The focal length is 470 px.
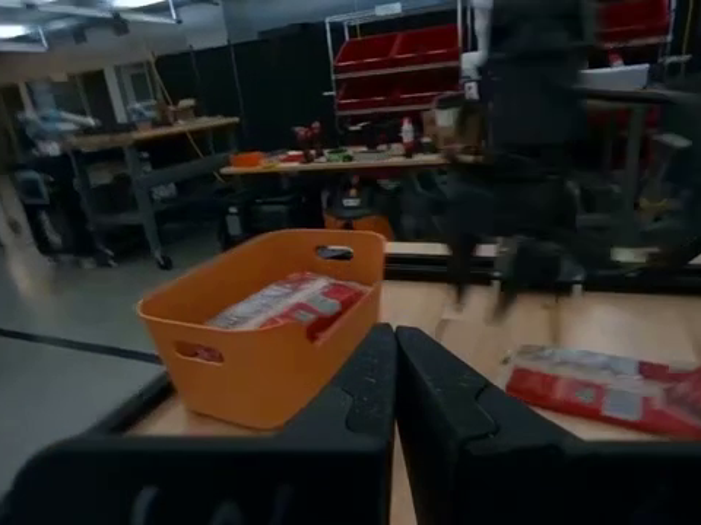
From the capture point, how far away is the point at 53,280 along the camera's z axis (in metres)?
3.948

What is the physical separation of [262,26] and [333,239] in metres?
5.060

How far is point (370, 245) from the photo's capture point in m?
0.631

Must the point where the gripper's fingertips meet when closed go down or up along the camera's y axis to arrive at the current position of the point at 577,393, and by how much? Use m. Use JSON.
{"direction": "down", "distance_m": 0.109}

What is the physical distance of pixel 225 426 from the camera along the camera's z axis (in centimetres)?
47.7

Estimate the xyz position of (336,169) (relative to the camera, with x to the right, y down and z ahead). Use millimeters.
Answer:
(-99, -668, 3423)

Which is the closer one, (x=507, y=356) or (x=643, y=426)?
(x=643, y=426)

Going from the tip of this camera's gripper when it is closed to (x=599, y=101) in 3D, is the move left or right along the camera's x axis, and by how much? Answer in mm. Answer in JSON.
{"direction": "right", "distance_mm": 159}

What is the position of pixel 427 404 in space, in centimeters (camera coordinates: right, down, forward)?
(1.2, 2.2, 7.4)

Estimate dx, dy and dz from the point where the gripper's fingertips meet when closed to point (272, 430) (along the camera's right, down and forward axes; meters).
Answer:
(-0.088, 0.146, 0.353)

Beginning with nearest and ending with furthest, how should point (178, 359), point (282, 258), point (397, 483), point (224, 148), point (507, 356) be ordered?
1. point (397, 483)
2. point (178, 359)
3. point (507, 356)
4. point (282, 258)
5. point (224, 148)

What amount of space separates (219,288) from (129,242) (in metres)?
4.260

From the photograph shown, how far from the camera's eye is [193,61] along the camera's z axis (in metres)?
5.094

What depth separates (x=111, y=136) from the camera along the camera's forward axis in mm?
3768

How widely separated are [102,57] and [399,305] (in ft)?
18.651

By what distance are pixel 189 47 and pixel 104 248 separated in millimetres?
2454

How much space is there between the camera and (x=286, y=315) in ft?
1.621

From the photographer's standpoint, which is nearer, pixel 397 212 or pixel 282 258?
pixel 282 258

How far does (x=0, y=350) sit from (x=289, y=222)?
6.463ft

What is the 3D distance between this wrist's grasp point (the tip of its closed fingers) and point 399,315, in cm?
57.7

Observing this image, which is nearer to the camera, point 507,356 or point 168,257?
point 507,356

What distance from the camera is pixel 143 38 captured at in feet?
16.754

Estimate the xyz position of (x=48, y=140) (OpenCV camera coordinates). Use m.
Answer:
(-2.573, -1.040, 4.036)

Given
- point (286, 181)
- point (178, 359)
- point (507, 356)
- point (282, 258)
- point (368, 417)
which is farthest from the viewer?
point (286, 181)

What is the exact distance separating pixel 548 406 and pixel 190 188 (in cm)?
437.2

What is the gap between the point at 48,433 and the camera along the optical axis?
1966mm

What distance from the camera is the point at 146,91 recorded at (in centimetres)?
519.3
